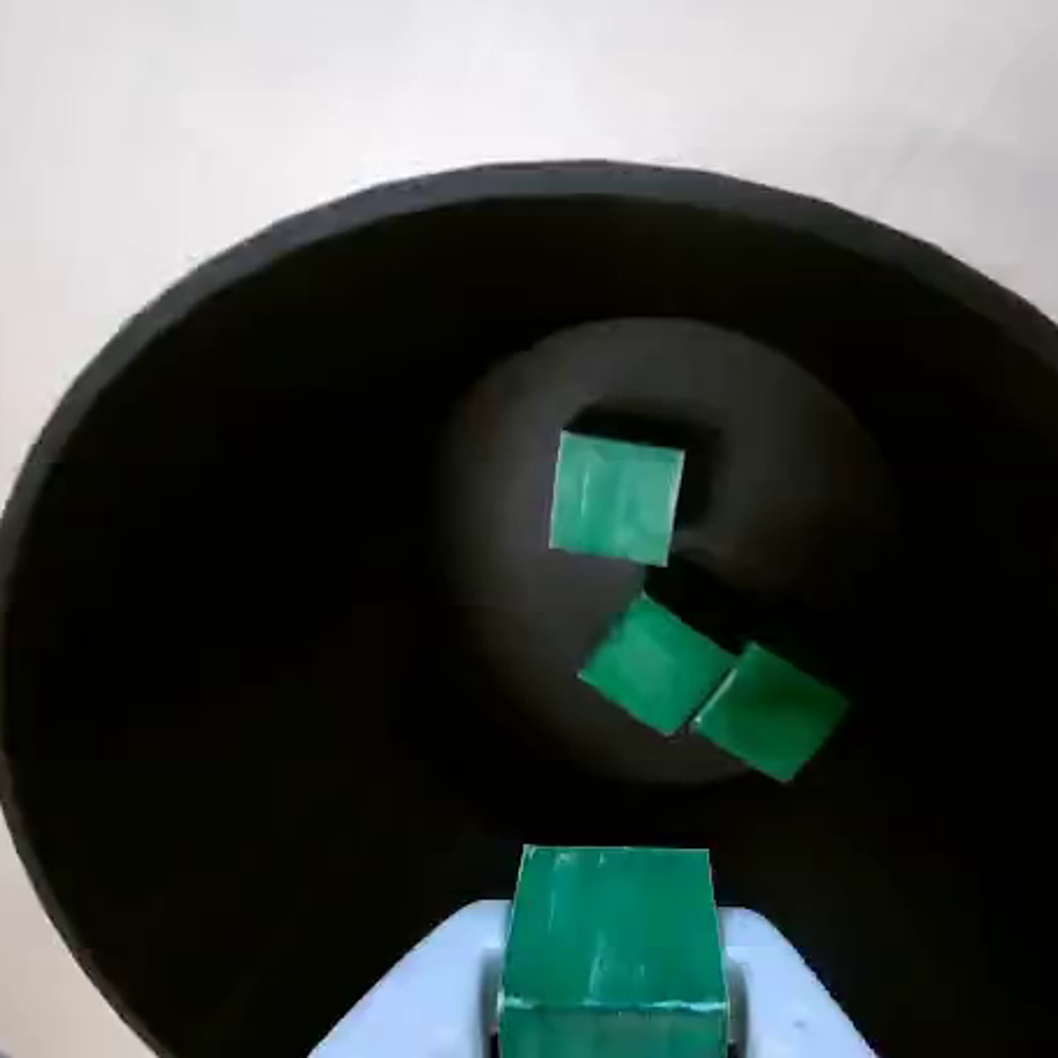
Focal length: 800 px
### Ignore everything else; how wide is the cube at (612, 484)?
0.9 inches

